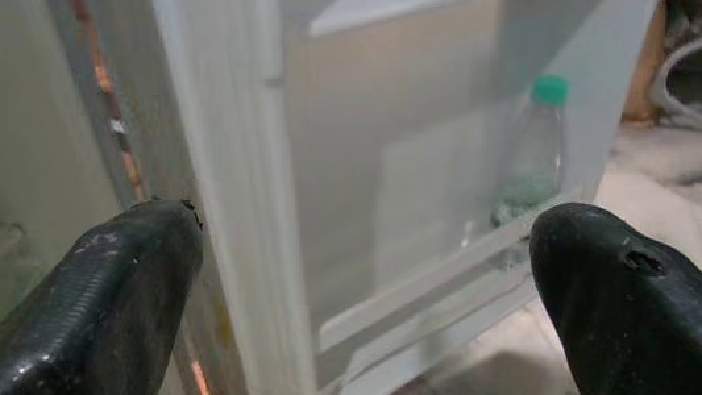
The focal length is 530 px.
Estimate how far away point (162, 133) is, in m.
0.33
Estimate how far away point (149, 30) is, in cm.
29.3
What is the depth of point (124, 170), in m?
0.35
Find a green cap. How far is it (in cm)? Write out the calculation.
Location: (549, 88)
Endpoints: (534, 86), (566, 92)
Size in pixels = √((566 − 534)² + (92 − 86)²) = 33 px
Actual size ≈ 3.1 cm
Distance from the camera = focal length × actual size / size in pixels = 530 × 3.1 / 33 = 49.8 cm
